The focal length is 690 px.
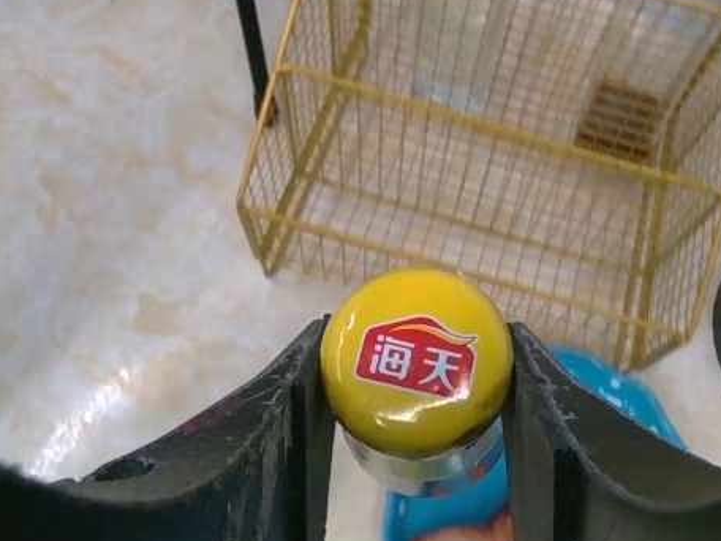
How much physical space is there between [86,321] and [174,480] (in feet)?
1.46

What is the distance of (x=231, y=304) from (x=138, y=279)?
0.07 m

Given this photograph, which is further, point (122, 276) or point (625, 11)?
point (122, 276)

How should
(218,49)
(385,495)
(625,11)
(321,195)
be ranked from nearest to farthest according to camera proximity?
(625,11) < (385,495) < (321,195) < (218,49)

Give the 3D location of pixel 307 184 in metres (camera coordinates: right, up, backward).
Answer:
(-0.038, 0.065, -0.518)

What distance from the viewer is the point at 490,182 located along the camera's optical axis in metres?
0.52

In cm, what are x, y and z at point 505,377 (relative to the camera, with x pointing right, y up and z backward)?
(2.5, -1.8, -11.7)

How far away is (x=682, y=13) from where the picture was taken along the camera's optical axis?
345 mm

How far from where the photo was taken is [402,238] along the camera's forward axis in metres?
0.50

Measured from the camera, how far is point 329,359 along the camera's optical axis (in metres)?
0.12

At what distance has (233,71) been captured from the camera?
559mm

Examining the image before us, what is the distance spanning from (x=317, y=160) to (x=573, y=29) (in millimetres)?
257

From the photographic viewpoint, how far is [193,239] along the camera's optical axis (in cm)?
50.5

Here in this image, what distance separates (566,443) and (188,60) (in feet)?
1.78

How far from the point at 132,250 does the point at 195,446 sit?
1.454ft

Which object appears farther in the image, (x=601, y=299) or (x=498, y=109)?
(x=498, y=109)

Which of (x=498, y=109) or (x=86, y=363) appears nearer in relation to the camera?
(x=86, y=363)

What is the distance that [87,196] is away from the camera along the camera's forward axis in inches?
20.43

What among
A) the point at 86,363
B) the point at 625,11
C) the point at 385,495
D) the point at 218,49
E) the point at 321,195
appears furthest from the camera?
the point at 218,49

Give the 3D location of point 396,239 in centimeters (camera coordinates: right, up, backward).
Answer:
(2.7, 2.3, -50.3)

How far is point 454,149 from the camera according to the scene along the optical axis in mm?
526

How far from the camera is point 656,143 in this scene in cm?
47.0

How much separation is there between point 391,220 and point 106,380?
0.720 feet
